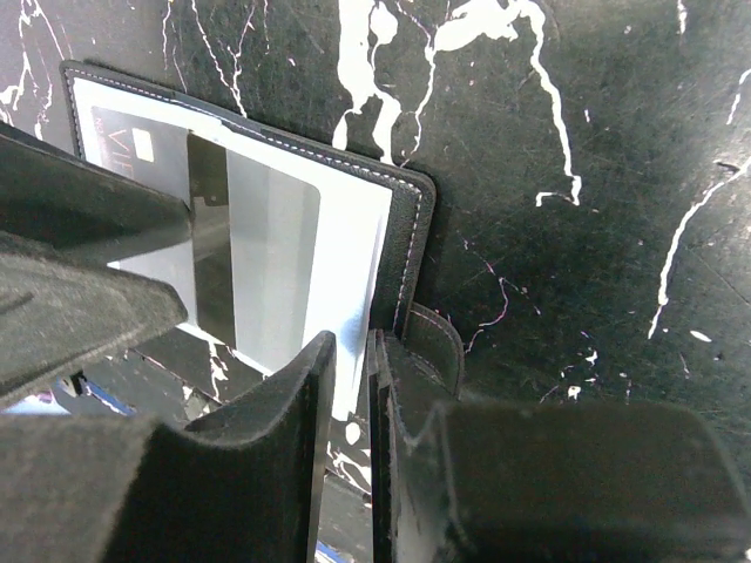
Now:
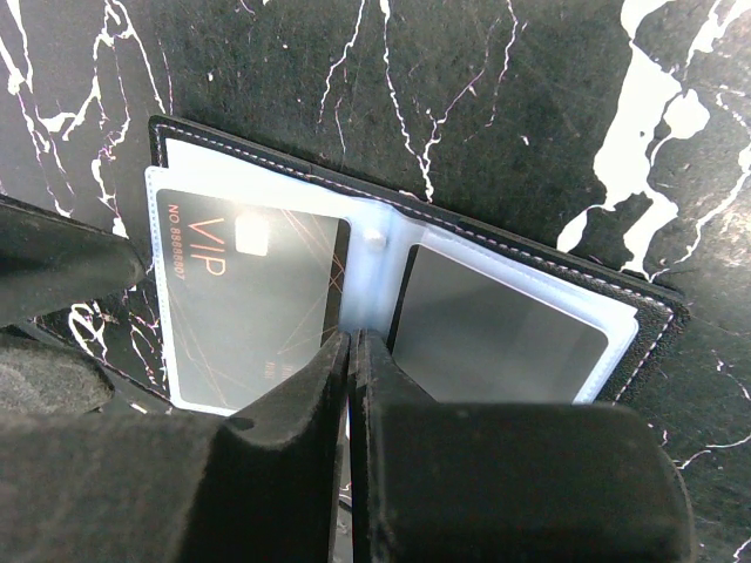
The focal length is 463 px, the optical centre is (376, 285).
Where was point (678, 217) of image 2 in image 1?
[402, 112]
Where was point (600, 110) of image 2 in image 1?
[330, 29]
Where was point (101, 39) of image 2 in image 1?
[22, 19]
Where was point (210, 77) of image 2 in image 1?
[93, 41]
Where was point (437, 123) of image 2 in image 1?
[236, 57]
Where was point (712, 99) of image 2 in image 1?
[395, 7]
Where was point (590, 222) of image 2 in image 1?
[349, 125]
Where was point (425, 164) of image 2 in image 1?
[236, 93]
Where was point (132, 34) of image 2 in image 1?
[40, 12]
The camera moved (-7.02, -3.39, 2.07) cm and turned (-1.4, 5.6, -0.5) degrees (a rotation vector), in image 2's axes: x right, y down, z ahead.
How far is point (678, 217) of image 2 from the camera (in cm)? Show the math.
Match in image 1: (402, 112)
Lens distortion: small
Without the rotation = (402, 112) rotated by (1.4, -5.6, 0.5) degrees = (358, 99)
Disparity in x = 358 - 678 = -320 px
Pixels from centre = 358 - 376 = -18 px
Depth = (focal length · move right - pixels from centre · move ahead) / disparity = (463 · (-7.02) - (-18) · 2.07) / (-320) = (-3250.26 - (-37.26)) / (-320) = -3213 / (-320) = 10.0 cm
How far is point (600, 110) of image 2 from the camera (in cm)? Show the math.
Match in image 1: (330, 29)
Lens distortion: small
Without the rotation = (330, 29) rotated by (1.4, -5.6, 0.5) degrees = (285, 10)
Disparity in x = 285 - 600 = -315 px
Pixels from centre = 285 - 376 = -91 px
Depth = (focal length · move right - pixels from centre · move ahead) / disparity = (463 · (-7.02) - (-91) · 2.07) / (-315) = (-3250.26 - (-188.37)) / (-315) = -3061.89 / (-315) = 9.7 cm
